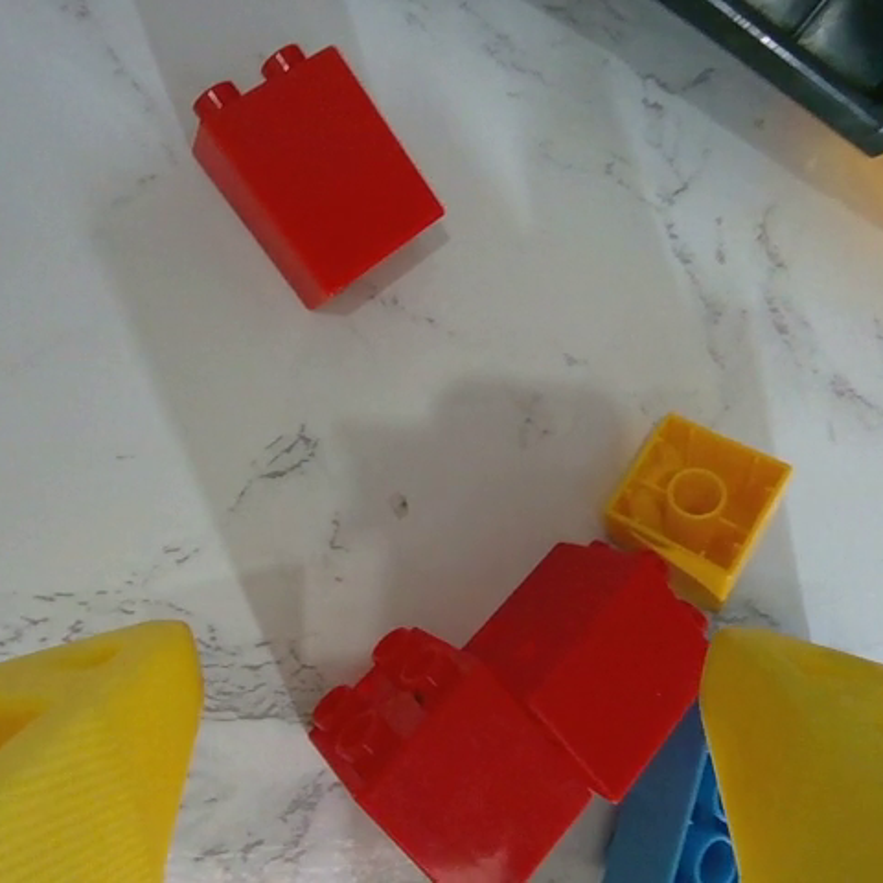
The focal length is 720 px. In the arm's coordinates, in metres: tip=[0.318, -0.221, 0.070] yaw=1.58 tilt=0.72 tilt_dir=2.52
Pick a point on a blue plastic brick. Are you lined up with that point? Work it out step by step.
Blue plastic brick: at (653, 837)
Spot straight below the gripper: (319, 594)
Error right in the picture ~ 0.073 m
Error up in the picture ~ -0.058 m
Picture right, in the arm's axes = (cos(yaw), sin(yaw)) = (cos(1.58), sin(1.58)) = (-0.009, 1.000)
Picture up, in the arm's axes = (-sin(yaw), cos(yaw)) = (-1.000, -0.009)
Move = error right * picture right + error up * picture up = 0.073 * (-0.009, 1.000) + (-0.058) * (-1.000, -0.009) = (0.057, 0.074) m
Target = tip + move = (0.318, -0.221) + (0.057, 0.074) = (0.375, -0.147) m
Length of the move = sqrt(0.057**2 + 0.074**2) = 0.093 m
Lined up (within 0.02 m)? 0.093 >= 0.02, so no
